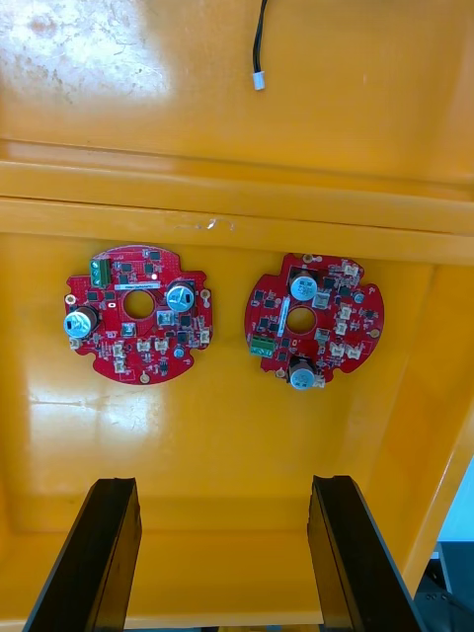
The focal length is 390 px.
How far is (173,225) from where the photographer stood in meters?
0.172

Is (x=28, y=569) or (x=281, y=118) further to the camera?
(x=28, y=569)

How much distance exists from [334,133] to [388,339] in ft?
0.475

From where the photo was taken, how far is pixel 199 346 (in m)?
0.252

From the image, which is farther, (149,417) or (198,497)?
(198,497)

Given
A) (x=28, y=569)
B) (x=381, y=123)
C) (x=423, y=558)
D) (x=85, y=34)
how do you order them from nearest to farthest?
(x=85, y=34), (x=381, y=123), (x=423, y=558), (x=28, y=569)

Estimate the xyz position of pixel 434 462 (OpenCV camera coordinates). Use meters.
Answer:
(0.135, 0.102, 0.251)

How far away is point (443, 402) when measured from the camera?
24.7cm

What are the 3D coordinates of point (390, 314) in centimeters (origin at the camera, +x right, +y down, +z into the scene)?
(11.3, 0.6, 26.9)

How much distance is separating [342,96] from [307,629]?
0.453 meters

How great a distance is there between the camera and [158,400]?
0.283 meters

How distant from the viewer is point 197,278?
245 millimetres

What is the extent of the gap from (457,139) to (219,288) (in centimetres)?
16.8

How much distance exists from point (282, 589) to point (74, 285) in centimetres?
28.6

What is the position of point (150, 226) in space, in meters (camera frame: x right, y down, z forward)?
(-0.034, -0.035, 0.172)

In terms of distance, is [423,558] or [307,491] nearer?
[423,558]

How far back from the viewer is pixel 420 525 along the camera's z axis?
26.3 cm

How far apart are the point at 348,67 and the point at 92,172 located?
0.151 meters

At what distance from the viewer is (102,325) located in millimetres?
246

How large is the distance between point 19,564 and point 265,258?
30.9 cm

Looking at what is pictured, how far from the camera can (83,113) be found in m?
0.209

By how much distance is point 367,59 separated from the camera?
20.9cm

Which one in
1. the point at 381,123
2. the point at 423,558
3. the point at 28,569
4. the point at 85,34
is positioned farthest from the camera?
the point at 28,569
